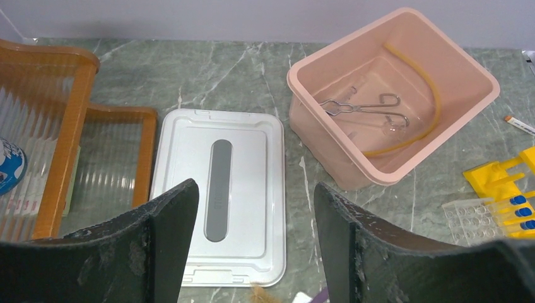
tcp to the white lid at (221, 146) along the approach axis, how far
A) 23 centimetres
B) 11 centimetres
A

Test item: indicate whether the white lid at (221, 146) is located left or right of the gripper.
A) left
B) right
A

